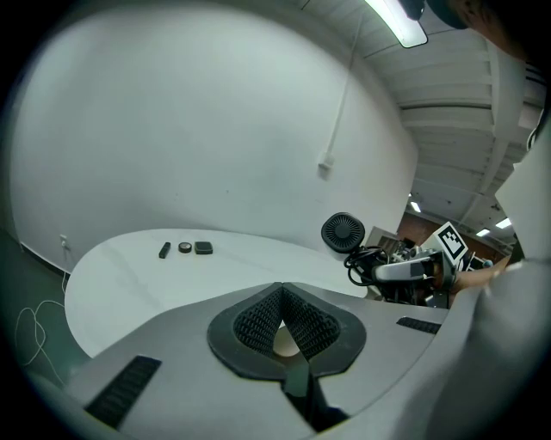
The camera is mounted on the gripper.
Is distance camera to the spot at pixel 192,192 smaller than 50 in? Yep.
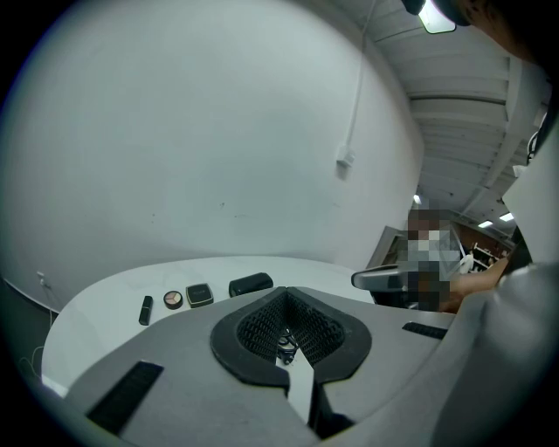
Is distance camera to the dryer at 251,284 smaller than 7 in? Nope.
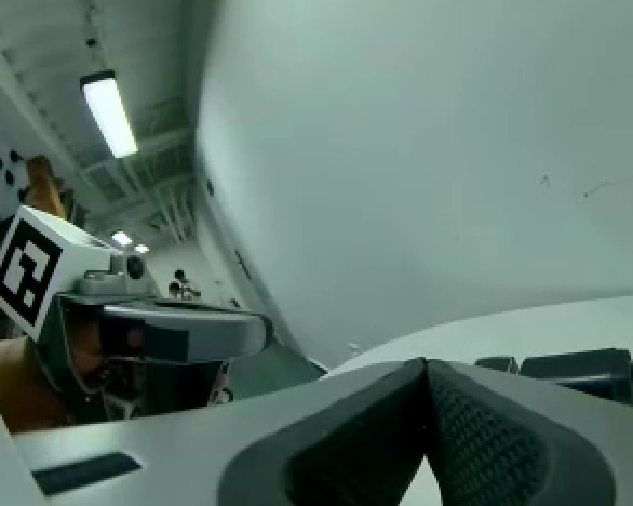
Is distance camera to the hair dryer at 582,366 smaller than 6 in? Nope.
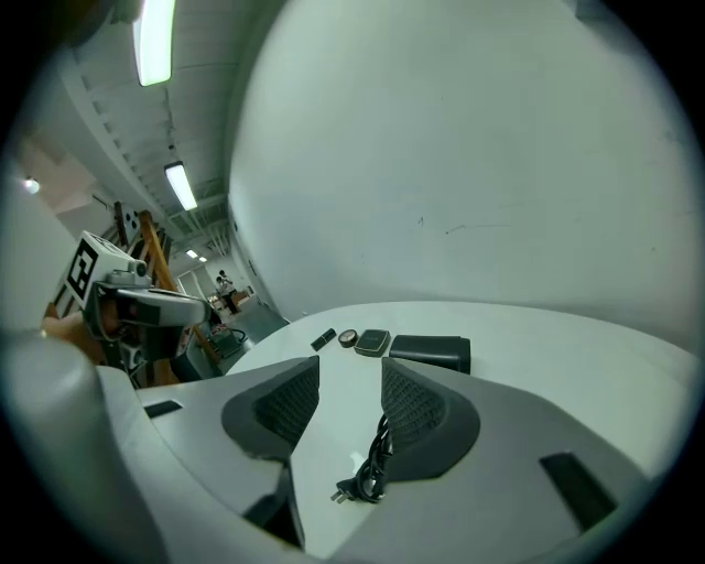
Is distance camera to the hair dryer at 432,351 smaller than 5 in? Nope.
